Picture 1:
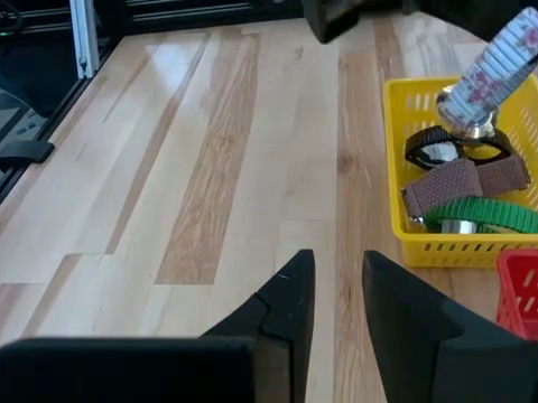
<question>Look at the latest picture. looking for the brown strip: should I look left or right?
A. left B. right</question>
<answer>B.</answer>
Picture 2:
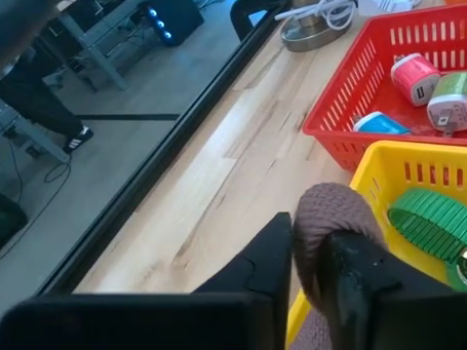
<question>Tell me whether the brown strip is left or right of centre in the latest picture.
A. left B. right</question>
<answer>B.</answer>
